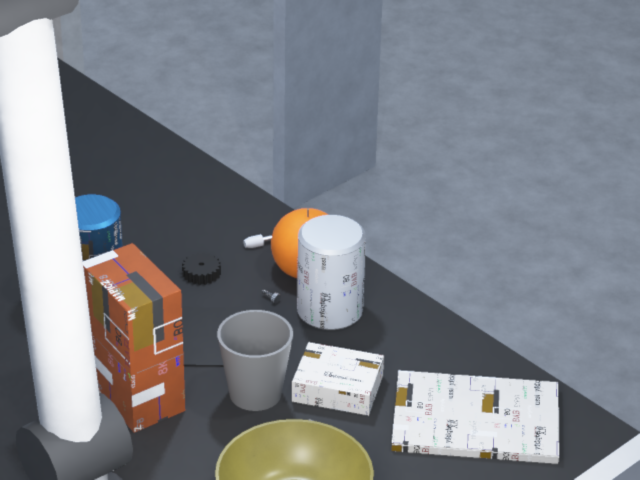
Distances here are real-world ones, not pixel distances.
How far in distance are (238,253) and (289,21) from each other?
1513 mm

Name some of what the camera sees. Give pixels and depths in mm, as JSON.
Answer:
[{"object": "gear", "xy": [201, 268], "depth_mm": 2118}, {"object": "cup", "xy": [255, 357], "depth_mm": 1884}]

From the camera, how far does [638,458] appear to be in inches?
59.23

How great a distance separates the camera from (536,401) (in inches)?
76.64

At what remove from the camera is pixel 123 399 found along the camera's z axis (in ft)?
6.247

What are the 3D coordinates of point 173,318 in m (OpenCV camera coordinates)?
(-0.147, 0.079, 1.860)

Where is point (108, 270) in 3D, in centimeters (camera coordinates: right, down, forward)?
(-21.4, 3.1, 186.9)

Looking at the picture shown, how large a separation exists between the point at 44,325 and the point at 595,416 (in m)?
0.626

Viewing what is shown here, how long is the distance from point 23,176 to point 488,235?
2351 millimetres

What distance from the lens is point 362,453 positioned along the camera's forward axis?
183.0 cm

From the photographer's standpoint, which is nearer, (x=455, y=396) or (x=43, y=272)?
(x=43, y=272)

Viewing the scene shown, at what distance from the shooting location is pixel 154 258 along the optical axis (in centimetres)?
215.6

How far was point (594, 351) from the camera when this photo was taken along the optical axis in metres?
3.527

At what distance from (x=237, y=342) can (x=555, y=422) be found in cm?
34.3

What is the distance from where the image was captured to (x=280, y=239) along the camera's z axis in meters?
2.090

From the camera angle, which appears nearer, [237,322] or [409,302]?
[237,322]

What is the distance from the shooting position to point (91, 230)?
1998mm

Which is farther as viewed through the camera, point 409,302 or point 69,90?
point 69,90
